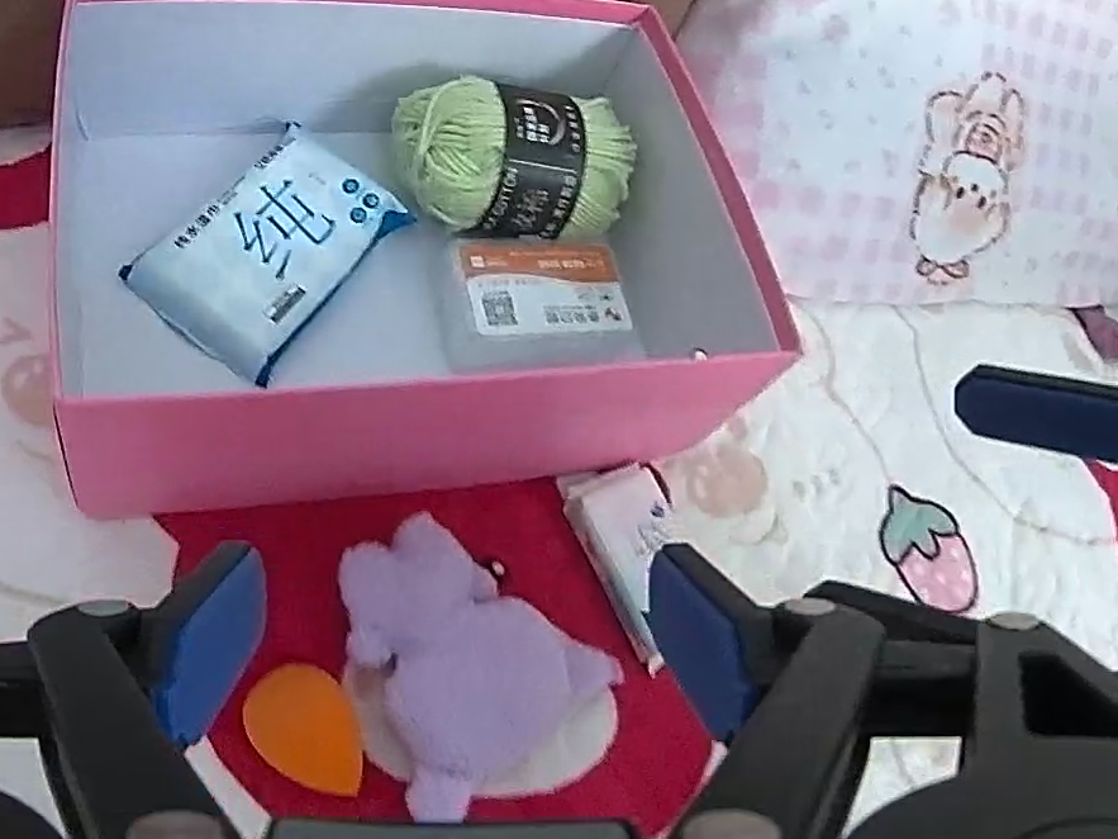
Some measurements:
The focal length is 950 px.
[request] If x runs from the photo's left edge rightward, is the blue wipes pack at pixel <266, 251>'s x minus the purple plush toy's x negative?
[reply] yes
[request] If this photo were flipped left to right, would the small white pack at pixel <622, 543> appear to the left or right of the orange teardrop sponge?
[reply] left
[request] If this shot were printed on clear film and looked at from the front, would the blue wipes pack at pixel <266, 251> appear on the left or right of the purple plush toy?
[reply] left
[request] Shove the green yarn ball away from the orange teardrop sponge: does it go left or right in this picture?
[reply] right
[request] Looking at a transparency of this image from the side where it reads correctly, is the pink checked pillow at pixel <1009, 64> to the right or left?
[reply] right
